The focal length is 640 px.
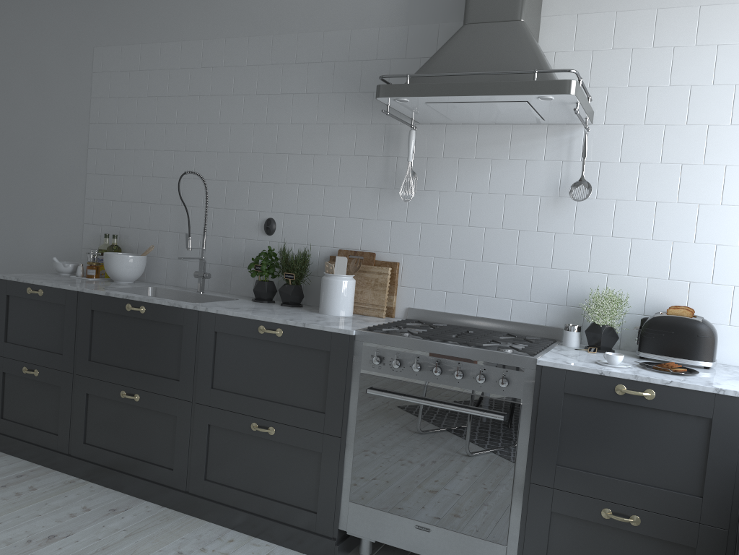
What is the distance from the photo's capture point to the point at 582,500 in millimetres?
2366

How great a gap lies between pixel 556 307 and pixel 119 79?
3093 millimetres

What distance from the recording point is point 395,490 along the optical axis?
8.84 feet

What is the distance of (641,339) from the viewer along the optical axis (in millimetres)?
2654

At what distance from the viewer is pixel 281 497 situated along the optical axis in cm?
295

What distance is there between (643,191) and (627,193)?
0.07 metres

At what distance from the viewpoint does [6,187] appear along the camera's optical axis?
4.65 metres

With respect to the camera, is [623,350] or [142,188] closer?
[623,350]

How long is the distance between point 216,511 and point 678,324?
225cm

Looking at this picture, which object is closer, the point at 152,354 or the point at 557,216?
the point at 557,216

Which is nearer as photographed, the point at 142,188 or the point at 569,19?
the point at 569,19

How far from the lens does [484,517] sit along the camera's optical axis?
2529 millimetres

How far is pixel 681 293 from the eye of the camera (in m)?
2.77

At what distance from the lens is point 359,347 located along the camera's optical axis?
2758 mm

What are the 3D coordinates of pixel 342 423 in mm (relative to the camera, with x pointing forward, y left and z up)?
(2795, 118, -638)

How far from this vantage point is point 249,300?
11.7ft

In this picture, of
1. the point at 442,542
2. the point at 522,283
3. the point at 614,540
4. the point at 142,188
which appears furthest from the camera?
the point at 142,188

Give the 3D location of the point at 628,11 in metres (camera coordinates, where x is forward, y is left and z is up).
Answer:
(2.83, -1.15, 1.18)

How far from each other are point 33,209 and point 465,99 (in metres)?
3.36

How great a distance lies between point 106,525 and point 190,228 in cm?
173

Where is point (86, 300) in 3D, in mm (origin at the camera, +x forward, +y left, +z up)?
(3447, 1522, -122)

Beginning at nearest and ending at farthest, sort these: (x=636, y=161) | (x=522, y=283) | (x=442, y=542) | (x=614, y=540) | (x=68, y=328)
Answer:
1. (x=614, y=540)
2. (x=442, y=542)
3. (x=636, y=161)
4. (x=522, y=283)
5. (x=68, y=328)

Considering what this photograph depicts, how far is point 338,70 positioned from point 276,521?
2.31 meters
